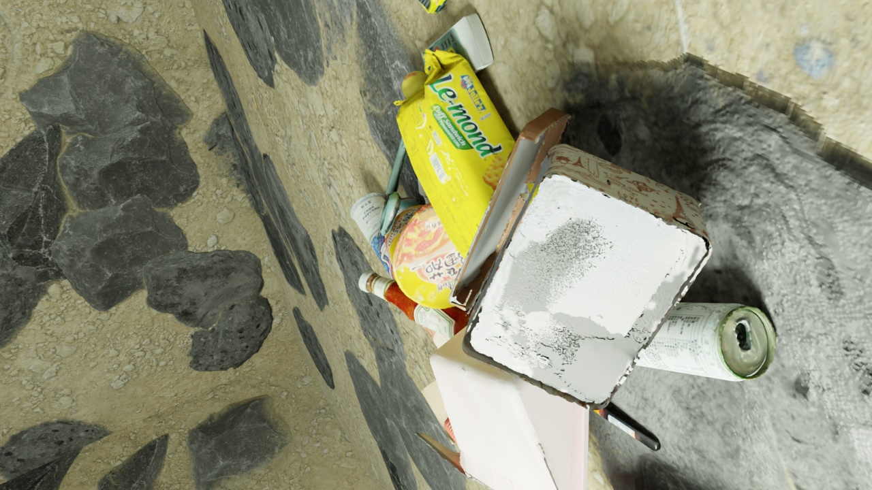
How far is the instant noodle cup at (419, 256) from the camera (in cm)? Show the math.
Edge pixels: (398, 214), (452, 306)
True size parallel to the image plane ≈ 14.6 cm
Size in the image = √((452 - 398)² + (306 - 214)²) = 107 px
Focal length ≈ 630 px
Depth = focal length × true size / size in the image = 630 × 14.6 / 107 = 86.0 cm
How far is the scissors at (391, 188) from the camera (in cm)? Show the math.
Edge pixels: (403, 141), (385, 235)
True size parallel to the image plane ≈ 13.5 cm
Size in the image = √((403 - 385)² + (235 - 141)²) = 96 px
Depth = focal length × true size / size in the image = 630 × 13.5 / 96 = 88.6 cm
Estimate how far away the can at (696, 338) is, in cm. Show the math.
Edge pixels: (655, 334), (774, 353)
True size parallel to the image plane ≈ 10.0 cm
Size in the image = √((774 - 655)² + (353 - 334)²) = 121 px
Depth = focal length × true size / size in the image = 630 × 10.0 / 121 = 52.1 cm
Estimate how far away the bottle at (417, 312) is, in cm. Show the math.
Edge pixels: (358, 282), (463, 328)
True size parallel to the image plane ≈ 16.9 cm
Size in the image = √((463 - 358)² + (328 - 282)²) = 115 px
Depth = focal length × true size / size in the image = 630 × 16.9 / 115 = 92.6 cm
